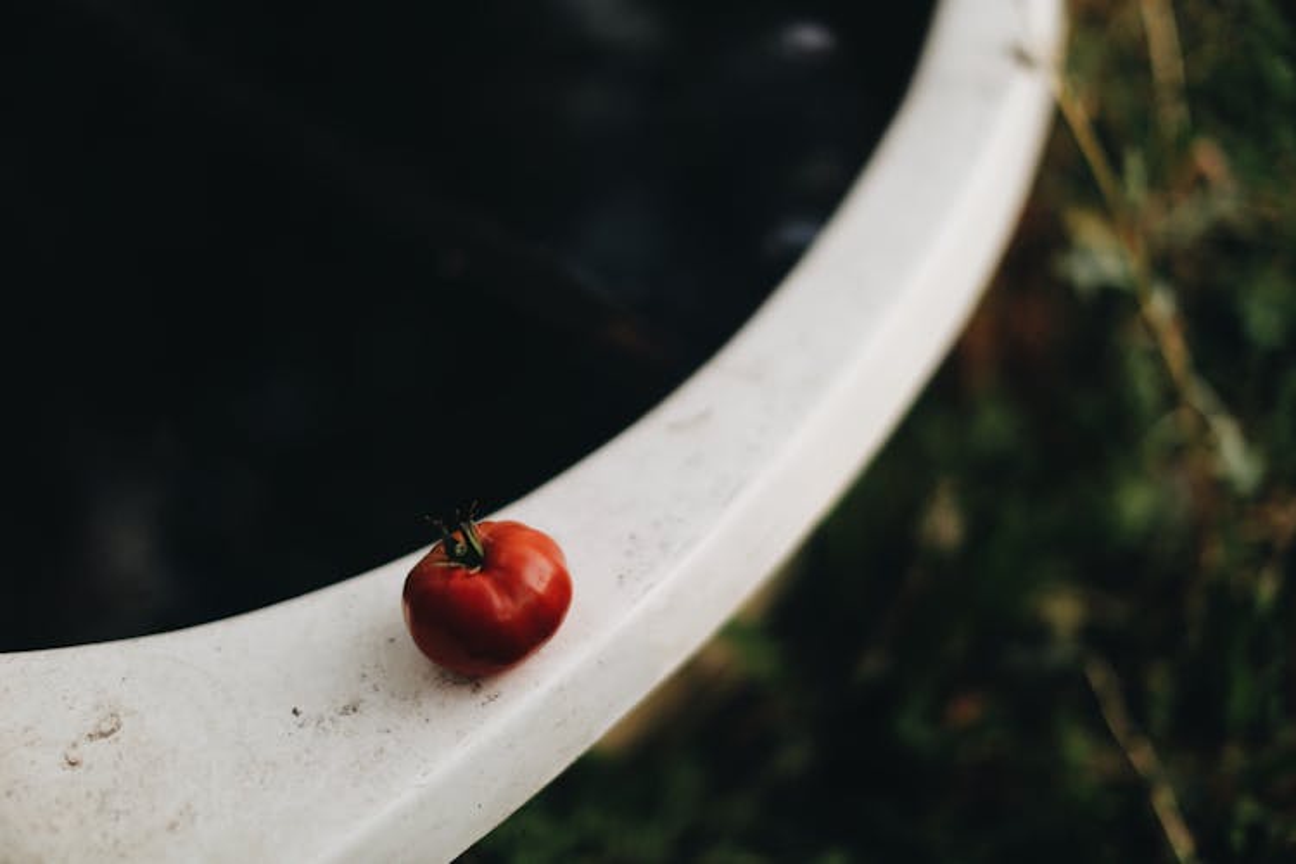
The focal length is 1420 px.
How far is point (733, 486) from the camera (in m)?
0.596
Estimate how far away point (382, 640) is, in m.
0.546
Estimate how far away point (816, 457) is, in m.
0.628
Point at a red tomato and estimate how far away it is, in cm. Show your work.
Location: (486, 597)
Edge pixels: (410, 635), (562, 555)
Apparent size = sqrt((562 - 410)**2 + (635 - 555)**2) = 172 px
True size ~ 6.3 cm
Distance from the camera = focal length * true size / apparent size = 1420 * 6.3 / 172 = 52.0 cm
